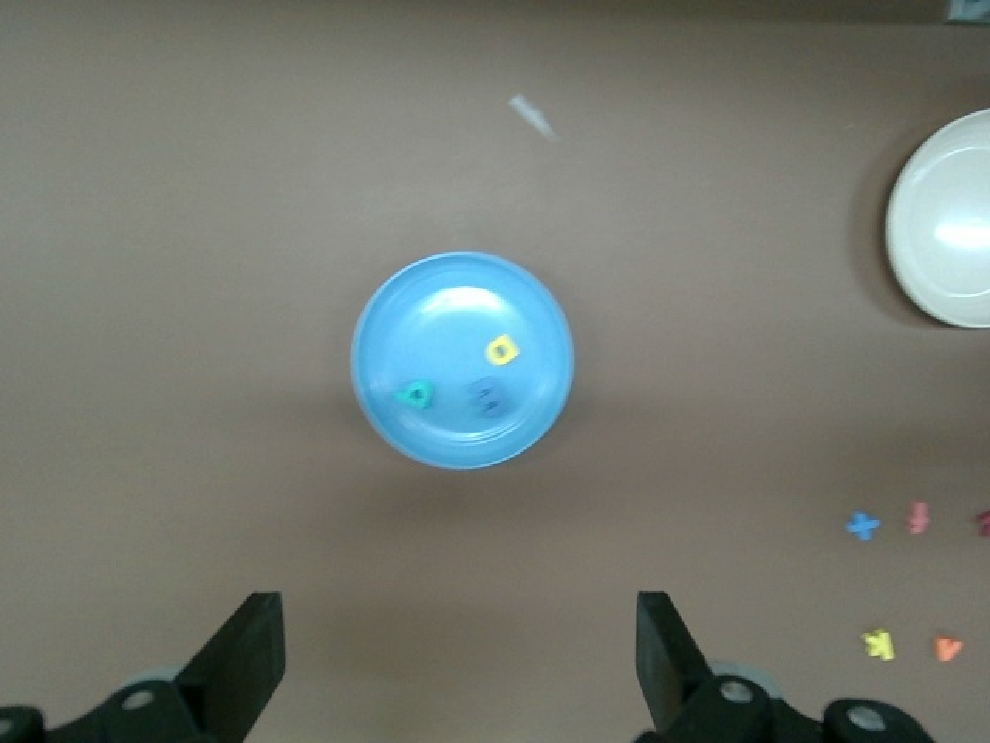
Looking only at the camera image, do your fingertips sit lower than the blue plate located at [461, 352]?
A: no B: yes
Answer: B
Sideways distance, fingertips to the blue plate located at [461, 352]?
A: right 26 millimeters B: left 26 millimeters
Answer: B
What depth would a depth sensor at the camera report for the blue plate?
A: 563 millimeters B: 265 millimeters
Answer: A
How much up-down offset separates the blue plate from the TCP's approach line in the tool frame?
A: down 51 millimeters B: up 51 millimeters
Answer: B
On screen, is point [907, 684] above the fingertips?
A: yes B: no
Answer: B
